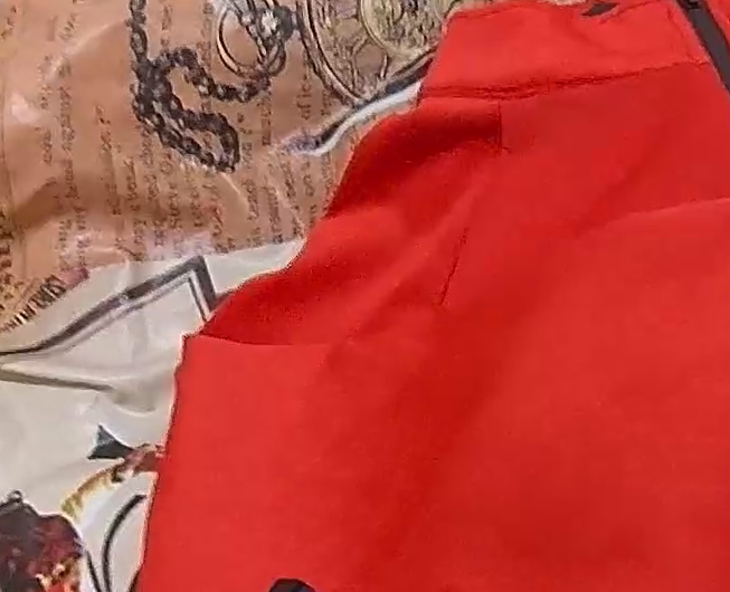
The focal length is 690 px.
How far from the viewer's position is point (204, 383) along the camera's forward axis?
30.0 centimetres

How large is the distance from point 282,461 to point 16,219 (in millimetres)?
213

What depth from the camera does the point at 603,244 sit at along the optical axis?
0.207m

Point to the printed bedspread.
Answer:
[306, 20]

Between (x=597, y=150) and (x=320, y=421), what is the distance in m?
0.142

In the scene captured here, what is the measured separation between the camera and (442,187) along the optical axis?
0.956ft

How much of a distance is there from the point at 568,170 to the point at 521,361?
0.270ft

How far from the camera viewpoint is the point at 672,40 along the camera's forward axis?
241 millimetres

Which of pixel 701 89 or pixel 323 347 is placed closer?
pixel 701 89

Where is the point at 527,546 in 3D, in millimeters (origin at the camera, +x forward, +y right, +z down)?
(157, 38, 61)

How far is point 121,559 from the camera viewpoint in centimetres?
26.0

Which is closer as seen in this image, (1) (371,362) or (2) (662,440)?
(2) (662,440)

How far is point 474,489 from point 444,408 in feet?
0.124

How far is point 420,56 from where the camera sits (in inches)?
13.86

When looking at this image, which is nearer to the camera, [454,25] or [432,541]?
[432,541]

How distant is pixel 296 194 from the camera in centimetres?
35.6

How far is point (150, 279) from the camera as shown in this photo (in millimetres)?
348

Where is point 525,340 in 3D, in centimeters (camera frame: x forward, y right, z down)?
(20.7, 4.9, 1.3)
